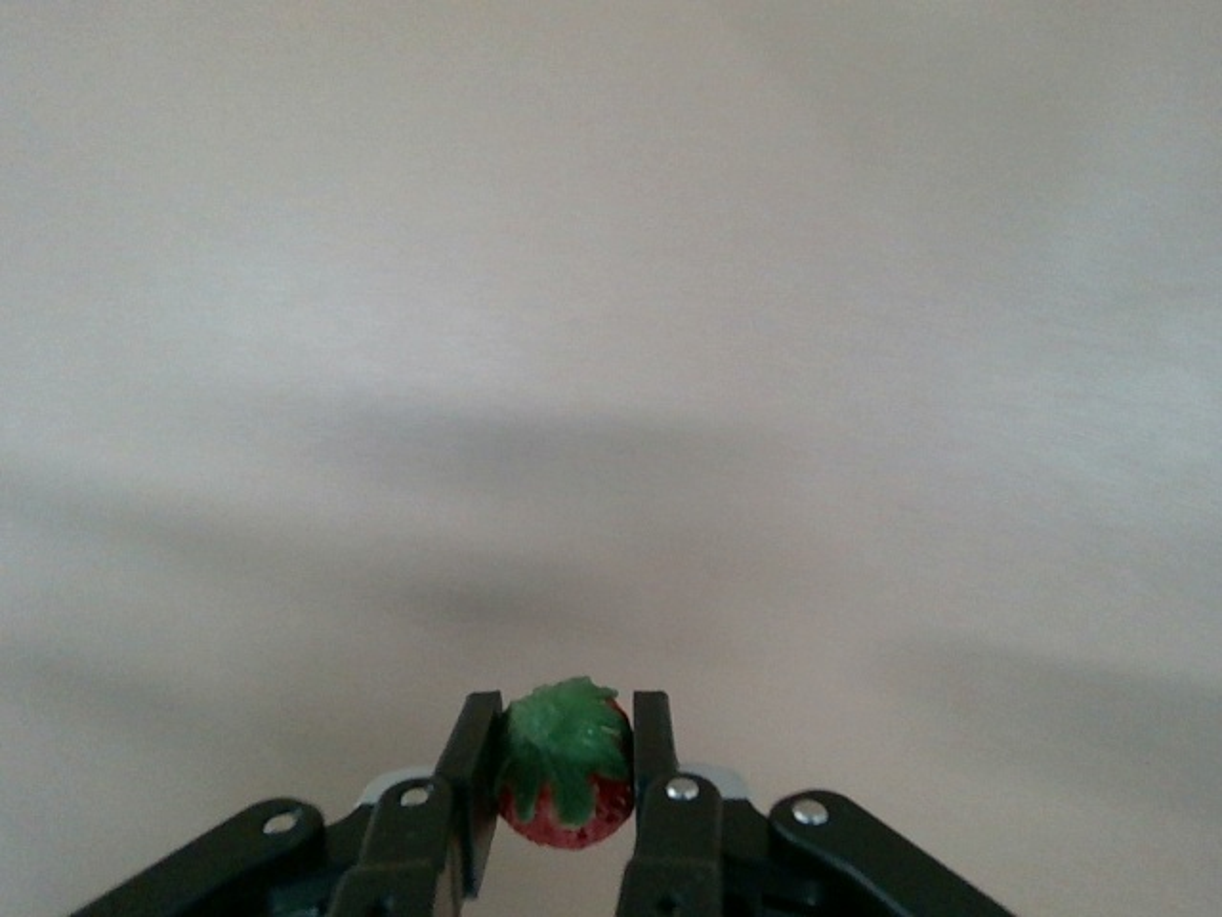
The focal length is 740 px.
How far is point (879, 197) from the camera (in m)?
0.290
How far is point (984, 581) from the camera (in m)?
0.286
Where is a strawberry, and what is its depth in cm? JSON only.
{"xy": [566, 736], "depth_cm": 14.2}
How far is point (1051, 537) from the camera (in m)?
0.279
